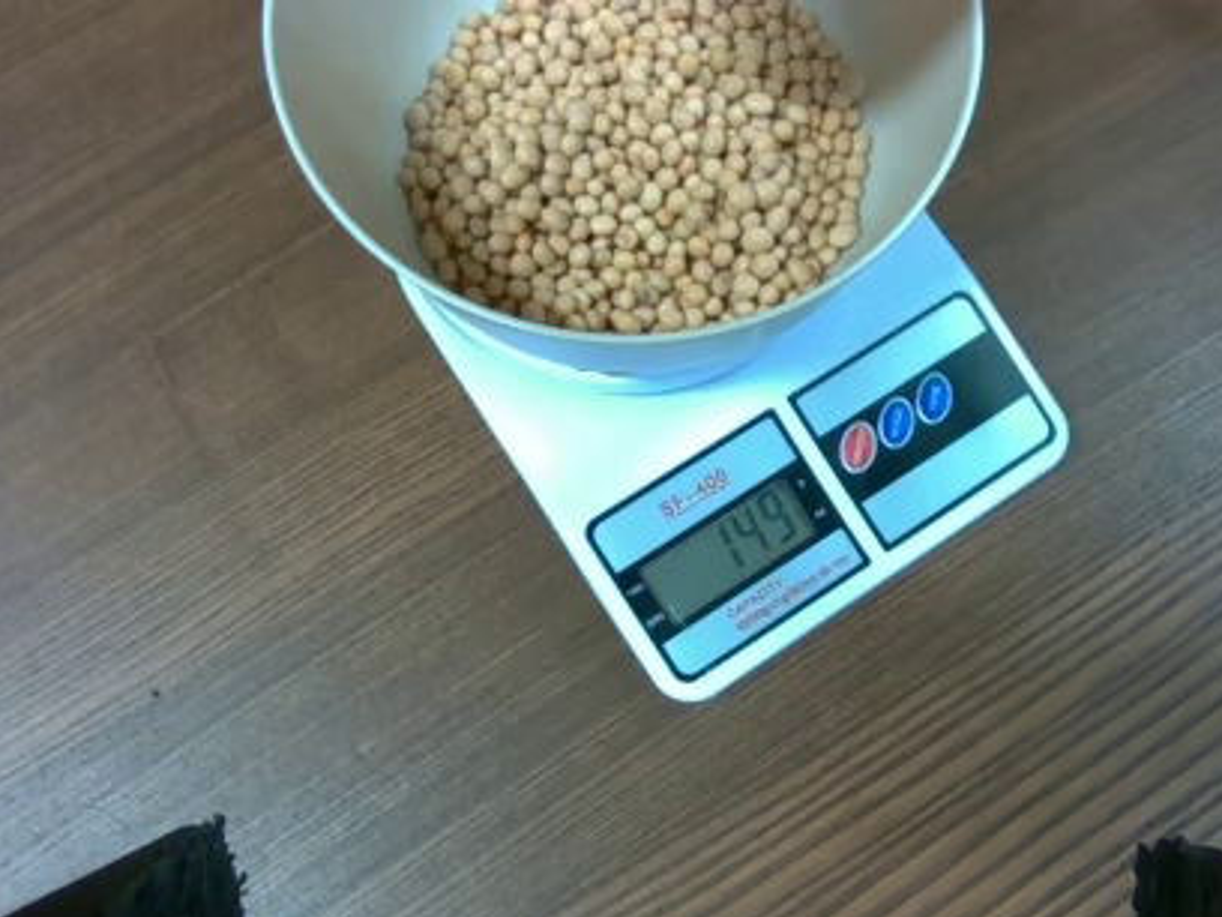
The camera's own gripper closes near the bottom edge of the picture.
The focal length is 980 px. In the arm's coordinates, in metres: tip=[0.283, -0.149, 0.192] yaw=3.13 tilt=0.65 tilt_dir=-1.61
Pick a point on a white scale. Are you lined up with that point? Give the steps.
White scale: at (747, 492)
Spot straight below the gripper: (692, 781)
Error right in the picture ≈ 0.015 m
Error up in the picture ≈ 0.085 m
Picture right, in the arm's axes = (cos(yaw), sin(yaw)) = (cos(3.13), sin(3.13)) = (-1.000, 0.012)
Picture up, in the arm's axes = (-sin(yaw), cos(yaw)) = (-0.012, -1.000)
Move = error right × picture right + error up × picture up = 0.015 × (-1.000, 0.012) + 0.085 × (-0.012, -1.000) = (-0.016, -0.085) m
Target = tip + move = (0.283, -0.149) + (-0.016, -0.085) = (0.267, -0.234) m
Length of the move = √((-0.016)² + (-0.085)²) = 0.086 m
Lined up (within 0.02 m)? 0.086 ≥ 0.02, so no
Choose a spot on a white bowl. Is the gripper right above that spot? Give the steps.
White bowl: at (354, 49)
Spot straight below the gripper: (692, 781)
Error right in the picture ≈ -0.091 m
Error up in the picture ≈ 0.188 m
Picture right, in the arm's axes = (cos(yaw), sin(yaw)) = (cos(3.13), sin(3.13)) = (-1.000, 0.012)
Picture up, in the arm's axes = (-sin(yaw), cos(yaw)) = (-0.012, -1.000)
Move = error right × picture right + error up × picture up = -0.091 × (-1.000, 0.012) + 0.188 × (-0.012, -1.000) = (0.089, -0.189) m
Target = tip + move = (0.283, -0.149) + (0.089, -0.189) = (0.372, -0.338) m
Length of the move = √(0.089² + (-0.189)²) = 0.209 m
Lined up (within 0.02 m)? 0.209 ≥ 0.02, so no
